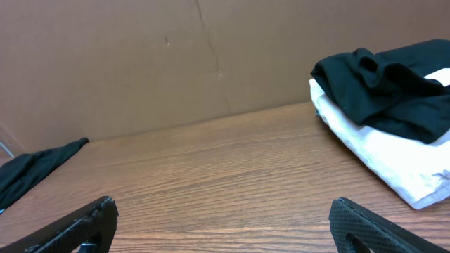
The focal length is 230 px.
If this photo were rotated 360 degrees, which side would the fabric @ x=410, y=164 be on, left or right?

right

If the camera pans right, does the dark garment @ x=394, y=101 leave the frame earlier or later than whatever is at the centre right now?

later

